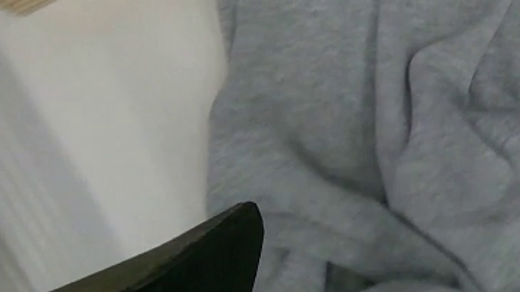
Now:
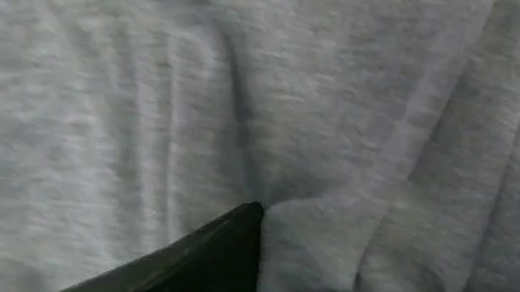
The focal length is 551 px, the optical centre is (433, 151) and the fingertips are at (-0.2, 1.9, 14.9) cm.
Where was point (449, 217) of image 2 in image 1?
[518, 51]
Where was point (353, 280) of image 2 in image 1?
[470, 84]
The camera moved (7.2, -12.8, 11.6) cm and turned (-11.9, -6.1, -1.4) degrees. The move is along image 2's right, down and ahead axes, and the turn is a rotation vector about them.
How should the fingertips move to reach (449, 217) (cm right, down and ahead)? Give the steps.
In image 1: (518, 51)
Lens distortion: small
With the camera's turn undone = (518, 51) rotated by (11.9, 6.1, 1.4) degrees = (591, -75)
Shift in y = -75 - 217 = -292 px
Pixels from centre = -75 - 151 = -226 px
Depth = (focal length × move down - pixels from centre × move ahead) / shift = (551 × (-12.8) - (-226) × 11.6) / (-292) = (-7052.8 - (-2621.6)) / (-292) = -4431.2 / (-292) = 15.2 cm
Right of the camera = (x - centre x) × depth / focal length = (449 - 433) × 15.2 / 551 = 0.4 cm
Down from the camera = (y - centre y) × depth / focal length = (217 - 151) × 15.2 / 551 = 1.8 cm
Offset = (right, down, depth) - fingertips = (0.4, 1.8, 15.2) - (-0.2, 1.9, 14.9) = (0.6, -0.1, 0.3) cm
Would the fingertips close on that exact spot? yes
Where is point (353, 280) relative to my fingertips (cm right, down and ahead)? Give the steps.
In image 1: (470, 84)
Lens distortion: small
With the camera's turn undone = (470, 84) rotated by (11.9, 6.1, 1.4) degrees = (536, -37)
Shift in y = -37 - 280 = -317 px
Pixels from centre = -37 - 151 = -188 px
Depth = (focal length × move down - pixels from centre × move ahead) / shift = (551 × (-12.8) - (-188) × 11.6) / (-317) = (-7052.8 - (-2180.8)) / (-317) = -4872 / (-317) = 15.4 cm
Right of the camera = (x - centre x) × depth / focal length = (353 - 433) × 15.4 / 551 = -2.2 cm
Down from the camera = (y - centre y) × depth / focal length = (280 - 151) × 15.4 / 551 = 3.6 cm
Offset = (right, down, depth) - fingertips = (-2.2, 3.6, 15.4) - (-0.2, 1.9, 14.9) = (-2.0, 1.7, 0.5) cm
Would the fingertips close on that exact spot? maybe
